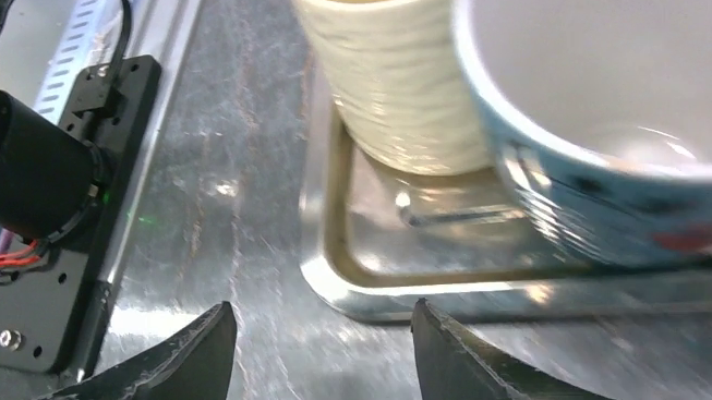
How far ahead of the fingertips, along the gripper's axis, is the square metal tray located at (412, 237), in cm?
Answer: about 5 cm
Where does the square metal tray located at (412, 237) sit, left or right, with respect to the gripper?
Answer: right
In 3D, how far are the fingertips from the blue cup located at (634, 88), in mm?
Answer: about 133 mm
